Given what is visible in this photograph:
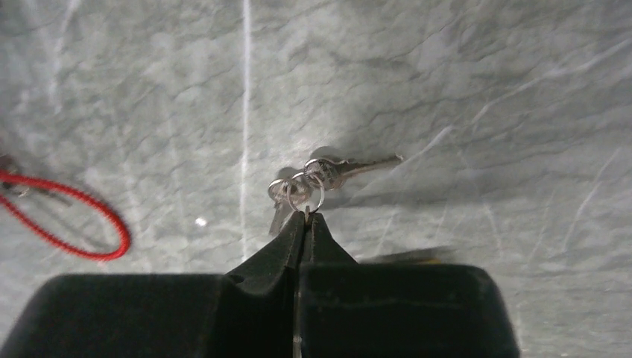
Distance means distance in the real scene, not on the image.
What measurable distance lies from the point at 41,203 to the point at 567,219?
31.5 centimetres

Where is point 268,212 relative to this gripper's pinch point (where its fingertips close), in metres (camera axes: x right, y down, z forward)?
(-0.022, 0.000, 0.023)

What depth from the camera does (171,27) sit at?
13.2 cm

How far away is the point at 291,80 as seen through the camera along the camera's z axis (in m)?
0.130

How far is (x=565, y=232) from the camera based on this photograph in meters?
0.132

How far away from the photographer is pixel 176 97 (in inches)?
5.89

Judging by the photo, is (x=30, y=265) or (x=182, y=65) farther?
(x=30, y=265)

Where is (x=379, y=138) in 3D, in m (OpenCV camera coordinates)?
(0.024, -0.016, 0.133)

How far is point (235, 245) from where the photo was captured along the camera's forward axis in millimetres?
193

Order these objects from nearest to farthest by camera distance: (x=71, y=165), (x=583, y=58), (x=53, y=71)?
(x=583, y=58) < (x=53, y=71) < (x=71, y=165)

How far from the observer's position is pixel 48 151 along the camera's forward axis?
0.195 meters

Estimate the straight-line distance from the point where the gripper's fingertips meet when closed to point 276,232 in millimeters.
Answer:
35

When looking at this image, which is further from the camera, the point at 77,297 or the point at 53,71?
the point at 53,71

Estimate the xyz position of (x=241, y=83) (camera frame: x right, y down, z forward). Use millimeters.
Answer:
(-34, -40, 137)

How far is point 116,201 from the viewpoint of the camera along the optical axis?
20.2 centimetres

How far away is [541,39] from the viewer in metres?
0.101

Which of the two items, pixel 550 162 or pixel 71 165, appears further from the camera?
pixel 71 165

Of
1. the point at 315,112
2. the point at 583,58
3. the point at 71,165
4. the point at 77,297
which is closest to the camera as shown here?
the point at 77,297

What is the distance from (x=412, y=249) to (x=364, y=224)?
2.7cm

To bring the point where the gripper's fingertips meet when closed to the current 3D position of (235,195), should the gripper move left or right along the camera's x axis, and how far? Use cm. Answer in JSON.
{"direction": "left", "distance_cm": 4.0}

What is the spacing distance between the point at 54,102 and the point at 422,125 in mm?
190

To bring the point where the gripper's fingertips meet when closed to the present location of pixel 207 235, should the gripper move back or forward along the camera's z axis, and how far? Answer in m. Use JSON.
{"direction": "forward", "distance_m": 0.046}

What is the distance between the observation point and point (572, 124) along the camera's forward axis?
111 millimetres

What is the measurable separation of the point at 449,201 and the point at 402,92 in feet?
0.171

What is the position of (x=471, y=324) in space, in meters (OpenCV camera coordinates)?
(0.014, 0.014, 0.030)

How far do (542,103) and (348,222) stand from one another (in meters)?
0.094

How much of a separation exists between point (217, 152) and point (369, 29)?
92 millimetres
